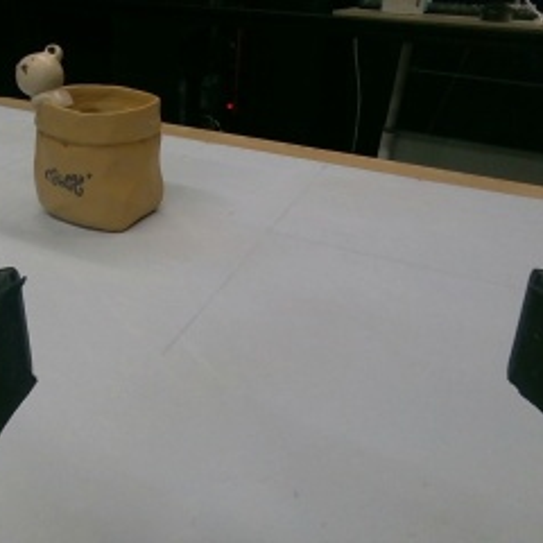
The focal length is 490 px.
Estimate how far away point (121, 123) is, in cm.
28.4
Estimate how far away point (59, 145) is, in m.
0.294
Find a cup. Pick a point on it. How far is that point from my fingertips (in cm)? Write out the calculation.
Where the fingertips would meet: at (266, 300), depth ~ 11.2 cm
Cup: at (93, 159), depth ~ 29.0 cm
Ahead = object depth - fingertip depth = 29.0 - 11.2 = 17.8 cm
Right of the fingertips ~ -8.8 cm
Down from the fingertips ~ -7.3 cm
Total distance = sqrt(ahead**2 + right**2 + down**2) = sqrt(17.8**2 + (-8.8)**2 + (-7.3)**2) = 21.2 cm
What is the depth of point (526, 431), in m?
0.190
